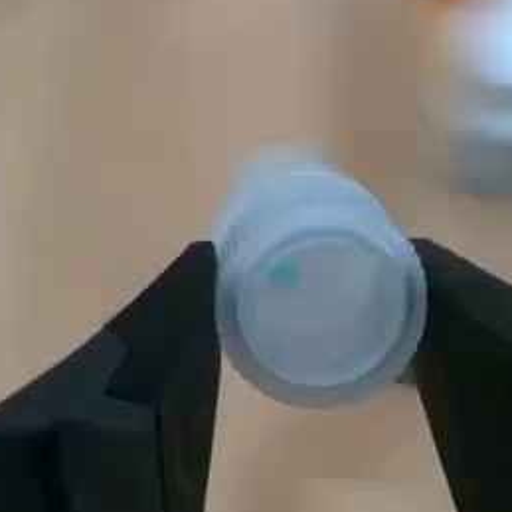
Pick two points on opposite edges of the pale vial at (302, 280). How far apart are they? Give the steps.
True size ≈ 3.2 cm
Endpoints: (216, 280), (426, 280)
Size in pixels = 426 - 216 = 210 px
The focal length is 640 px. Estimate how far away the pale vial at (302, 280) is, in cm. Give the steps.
Depth = focal length · true size / size in pixels = 640 · 3.2 / 210 = 9.8 cm
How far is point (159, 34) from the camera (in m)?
0.473
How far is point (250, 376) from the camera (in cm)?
9.9
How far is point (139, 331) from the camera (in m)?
0.075
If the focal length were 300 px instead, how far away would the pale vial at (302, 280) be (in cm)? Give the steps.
Depth = focal length · true size / size in pixels = 300 · 3.2 / 210 = 4.6 cm
